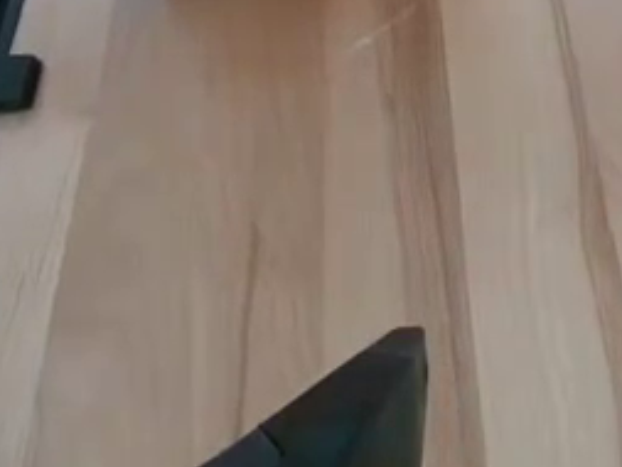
Operator: How far is the spot at (620, 6) from me, looking through this camera? Reply in plain English.
Robot: The spot at (620, 6) appears at a camera distance of 0.282 m.
Operator: Nearer to camera: the spot at (382, 364), or the spot at (283, 190)? Reply in plain English.
Robot: Of the spot at (382, 364) and the spot at (283, 190), the lower depth value goes to the spot at (382, 364).
Operator: What's the straight distance from the spot at (283, 190) over to the spot at (382, 364)? Reply in plain English.
Robot: Measured point to point, the spot at (283, 190) and the spot at (382, 364) are 0.198 m apart.
Operator: Need depth of the spot at (131, 298) from the camera. Reply in plain English.
Robot: Seen from the camera, the spot at (131, 298) lies at a depth of 0.284 m.
Operator: Please tell me the depth of the spot at (11, 274) as seen from the camera. Reply in plain English.
Robot: The range from the camera to the spot at (11, 274) is 0.305 m.
Operator: Estimate the camera's range to the spot at (502, 347). Reply in plain English.
Robot: The spot at (502, 347) has a depth from the camera of 0.231 m.
